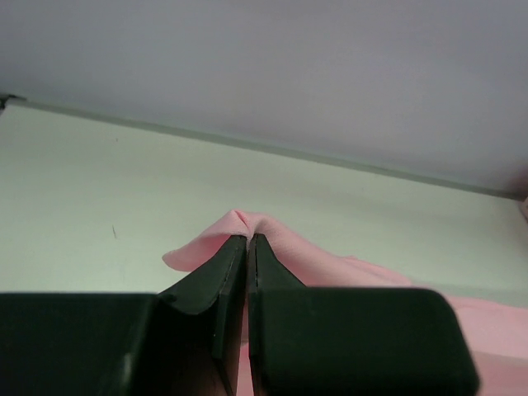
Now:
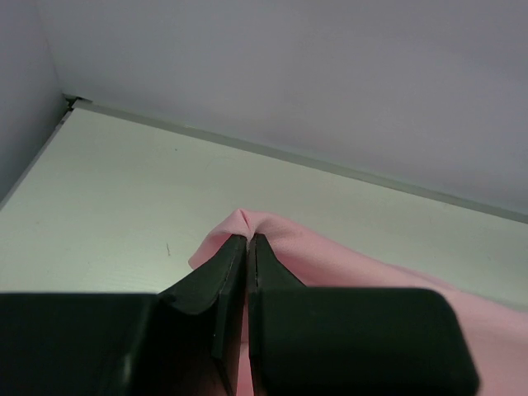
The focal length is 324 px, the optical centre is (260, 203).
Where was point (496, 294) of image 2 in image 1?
[420, 247]
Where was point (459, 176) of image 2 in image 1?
[385, 149]
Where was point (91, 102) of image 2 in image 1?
[25, 100]
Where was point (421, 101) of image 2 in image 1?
[340, 81]
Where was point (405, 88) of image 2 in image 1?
[325, 70]
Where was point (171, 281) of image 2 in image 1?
[120, 260]
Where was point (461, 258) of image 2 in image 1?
[390, 220]
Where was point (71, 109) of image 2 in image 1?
[3, 107]
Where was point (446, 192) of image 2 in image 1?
[376, 165]
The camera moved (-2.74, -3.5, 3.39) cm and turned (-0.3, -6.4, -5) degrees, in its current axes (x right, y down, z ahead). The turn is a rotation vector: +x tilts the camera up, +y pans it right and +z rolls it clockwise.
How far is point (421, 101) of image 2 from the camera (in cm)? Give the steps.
In image 1: (340, 81)
Lens distortion: small
Without the rotation = (340, 81) rotated by (0.3, 6.4, 5) degrees = (391, 84)
Disparity in x = 391 - 421 = -30 px
Pixels from centre = 391 - 260 = 131 px
Depth = (focal length · move right - pixels from centre · move ahead) / disparity = (324 · (-2.74) - 131 · 3.39) / (-30) = (-887.76 - 444.09) / (-30) = -1331.85 / (-30) = 44.4 cm
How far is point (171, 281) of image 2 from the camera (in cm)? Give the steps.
In image 1: (120, 260)
Lens distortion: small
Without the rotation = (120, 260) rotated by (0.3, 6.4, 5) degrees = (157, 246)
Disparity in y = 246 - 281 = -35 px
Pixels from centre = 246 - 203 = 43 px
Depth = (focal length · move down - pixels from centre · move ahead) / disparity = (324 · (-3.5) - 43 · 3.39) / (-35) = (-1134 - 145.77) / (-35) = -1279.77 / (-35) = 36.6 cm
